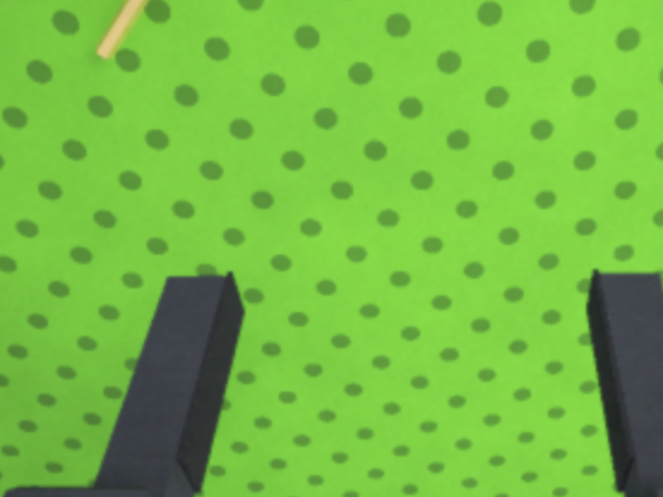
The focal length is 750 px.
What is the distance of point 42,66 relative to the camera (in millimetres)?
255

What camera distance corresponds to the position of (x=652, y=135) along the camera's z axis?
249mm

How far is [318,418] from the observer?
0.349 m

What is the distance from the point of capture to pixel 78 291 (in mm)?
313

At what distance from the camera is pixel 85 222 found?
0.292 meters

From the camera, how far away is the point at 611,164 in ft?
0.844
